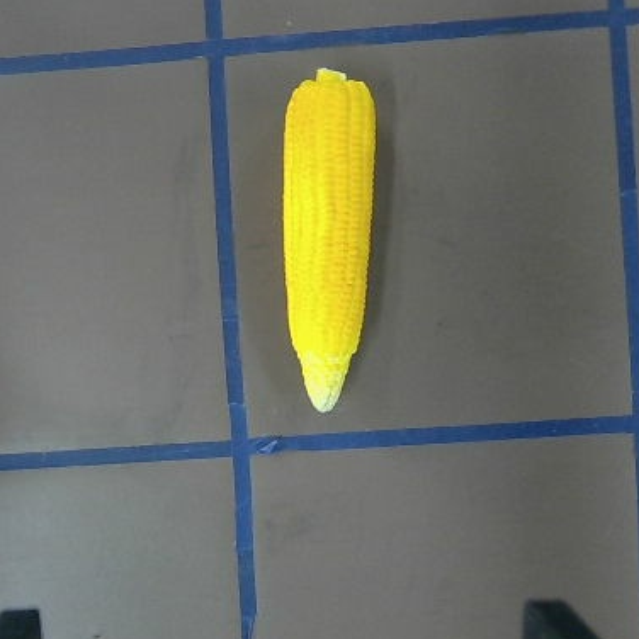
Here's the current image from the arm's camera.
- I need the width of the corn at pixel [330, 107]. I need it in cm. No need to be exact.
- About 5 cm across.
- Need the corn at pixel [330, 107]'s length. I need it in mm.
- I make the corn at pixel [330, 107] about 186 mm.
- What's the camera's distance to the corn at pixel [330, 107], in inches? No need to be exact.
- 16 in, roughly.
